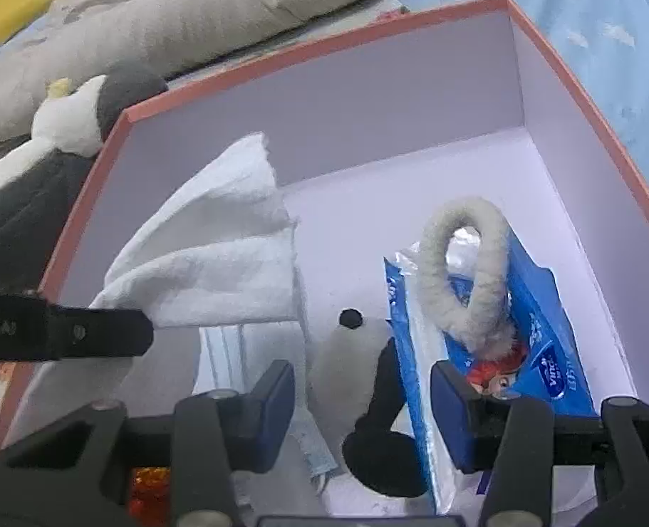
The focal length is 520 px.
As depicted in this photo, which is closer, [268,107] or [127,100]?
[268,107]

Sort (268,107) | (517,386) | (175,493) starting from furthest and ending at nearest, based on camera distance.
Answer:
(268,107), (517,386), (175,493)

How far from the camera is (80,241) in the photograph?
0.314 meters

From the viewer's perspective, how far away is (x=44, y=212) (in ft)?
1.391

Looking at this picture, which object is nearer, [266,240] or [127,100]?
[266,240]

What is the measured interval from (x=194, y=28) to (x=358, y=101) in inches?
13.19

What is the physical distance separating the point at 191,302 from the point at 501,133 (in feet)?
0.963

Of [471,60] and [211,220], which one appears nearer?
[211,220]

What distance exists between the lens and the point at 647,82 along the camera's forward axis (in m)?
0.381

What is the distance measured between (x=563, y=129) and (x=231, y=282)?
0.207m

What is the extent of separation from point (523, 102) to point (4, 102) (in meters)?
0.670

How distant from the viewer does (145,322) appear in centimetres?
20.9

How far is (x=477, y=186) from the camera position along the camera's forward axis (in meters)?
0.371

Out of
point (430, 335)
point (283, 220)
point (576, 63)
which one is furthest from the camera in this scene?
point (576, 63)

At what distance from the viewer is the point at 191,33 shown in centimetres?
60.2

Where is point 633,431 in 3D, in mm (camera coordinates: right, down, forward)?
(50, 28, 72)

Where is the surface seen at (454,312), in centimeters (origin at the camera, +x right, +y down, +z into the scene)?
(5.8, 2.2, 22.9)

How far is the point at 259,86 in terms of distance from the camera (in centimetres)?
37.4

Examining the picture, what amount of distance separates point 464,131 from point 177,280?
27.8cm

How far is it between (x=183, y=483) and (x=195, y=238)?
0.152 m

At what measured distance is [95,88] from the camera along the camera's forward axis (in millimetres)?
466

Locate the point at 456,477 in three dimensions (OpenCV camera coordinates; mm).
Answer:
(50, 83, 188)

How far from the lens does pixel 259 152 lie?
0.692ft
